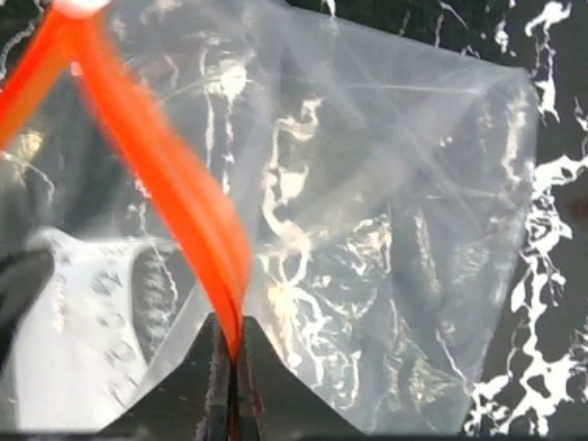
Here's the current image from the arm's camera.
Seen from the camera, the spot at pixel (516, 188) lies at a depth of 33.1 cm.
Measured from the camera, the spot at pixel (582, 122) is 32.7 cm away.
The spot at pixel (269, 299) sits 33.3 cm from the camera.
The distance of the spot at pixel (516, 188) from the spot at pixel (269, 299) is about 14.2 cm.
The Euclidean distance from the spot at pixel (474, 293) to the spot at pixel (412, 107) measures 10.6 cm.
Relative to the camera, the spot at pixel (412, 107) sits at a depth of 32.0 cm.
